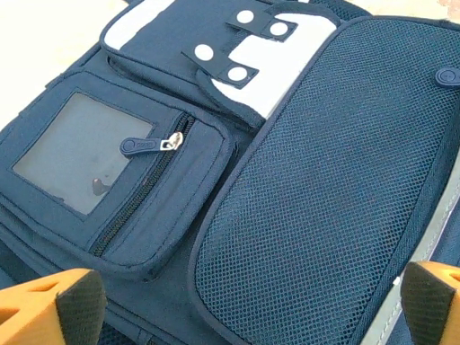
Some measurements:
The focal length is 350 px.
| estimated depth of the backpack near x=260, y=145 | 0.21 m |
